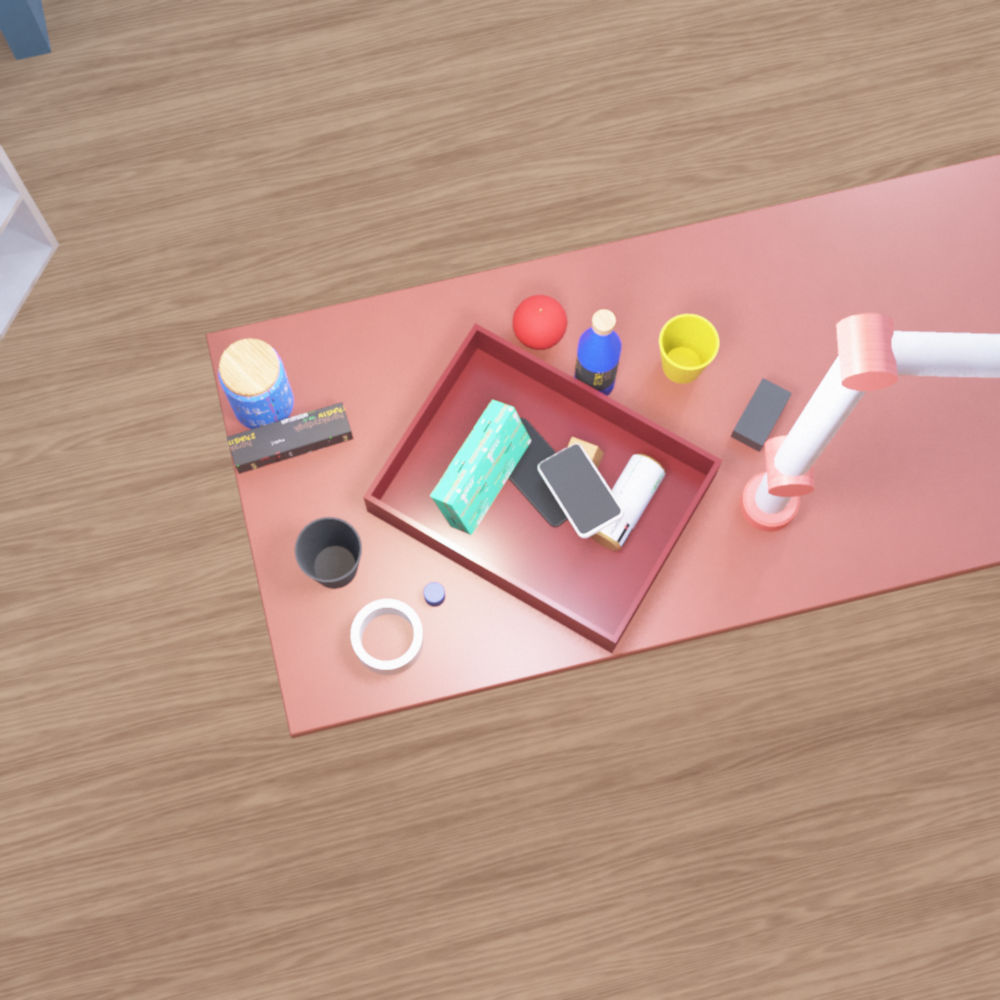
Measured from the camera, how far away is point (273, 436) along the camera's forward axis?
2.369 m

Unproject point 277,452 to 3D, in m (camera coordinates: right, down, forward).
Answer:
(-0.314, -0.067, 2.363)

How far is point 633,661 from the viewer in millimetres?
3242

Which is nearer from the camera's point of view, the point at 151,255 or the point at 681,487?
the point at 681,487

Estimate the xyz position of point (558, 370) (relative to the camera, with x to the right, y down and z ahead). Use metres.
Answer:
(0.082, -0.182, 2.357)

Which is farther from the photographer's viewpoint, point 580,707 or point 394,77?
point 394,77

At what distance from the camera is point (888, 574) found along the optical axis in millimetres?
2352

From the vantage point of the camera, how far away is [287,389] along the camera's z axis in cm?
234.9

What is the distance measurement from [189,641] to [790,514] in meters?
1.384

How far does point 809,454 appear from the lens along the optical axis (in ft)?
6.822

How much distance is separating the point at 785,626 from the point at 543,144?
1142mm

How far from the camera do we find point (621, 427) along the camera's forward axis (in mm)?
2405

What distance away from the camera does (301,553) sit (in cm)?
228.4

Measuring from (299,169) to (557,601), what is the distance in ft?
5.080

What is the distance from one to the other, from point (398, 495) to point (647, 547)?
36.1 centimetres

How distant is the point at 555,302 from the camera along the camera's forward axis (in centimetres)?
240.0

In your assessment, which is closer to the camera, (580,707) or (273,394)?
(273,394)
